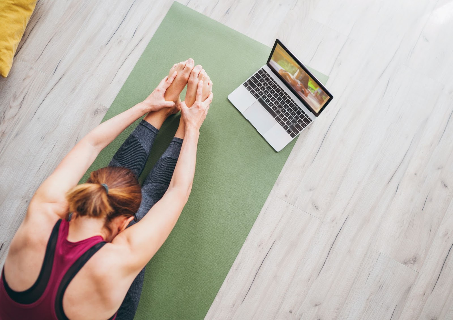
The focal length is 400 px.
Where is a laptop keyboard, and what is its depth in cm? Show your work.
Pixel: (277, 103)
Endpoints: (252, 76), (302, 129)
Span in the image = √((302 - 252)² + (129 - 76)²) = 73 px
Physical span ≈ 27.3 cm
Distance = focal length · physical span / span in the image = 400 · 27.3 / 73 = 149.6 cm
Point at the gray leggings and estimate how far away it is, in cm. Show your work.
Pixel: (149, 189)
Endpoints: (132, 318), (151, 125)
Span in the image = √((151 - 132)² + (318 - 125)²) = 194 px
Physical span ≈ 65.6 cm
Distance = focal length · physical span / span in the image = 400 · 65.6 / 194 = 135.3 cm
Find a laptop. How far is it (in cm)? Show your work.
Pixel: (280, 98)
Endpoints: (266, 139), (296, 58)
Span in the image = √((296 - 266)² + (139 - 58)²) = 86 px
Physical span ≈ 32.1 cm
Distance = focal length · physical span / span in the image = 400 · 32.1 / 86 = 149.3 cm
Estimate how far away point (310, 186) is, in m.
1.518
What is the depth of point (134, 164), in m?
1.353
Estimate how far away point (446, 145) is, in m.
1.564
